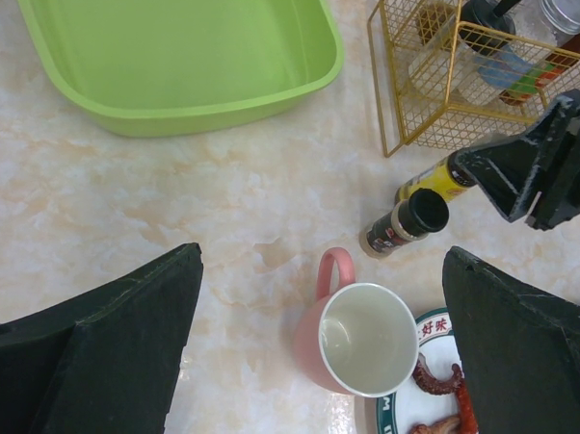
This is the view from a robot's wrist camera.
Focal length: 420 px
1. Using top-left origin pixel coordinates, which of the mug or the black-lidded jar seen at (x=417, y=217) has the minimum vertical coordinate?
The black-lidded jar.
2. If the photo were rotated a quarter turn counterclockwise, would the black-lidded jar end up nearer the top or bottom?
Top.
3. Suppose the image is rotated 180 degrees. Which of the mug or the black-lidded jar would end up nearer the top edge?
The mug.
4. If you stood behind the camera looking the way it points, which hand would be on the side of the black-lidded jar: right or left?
Right.
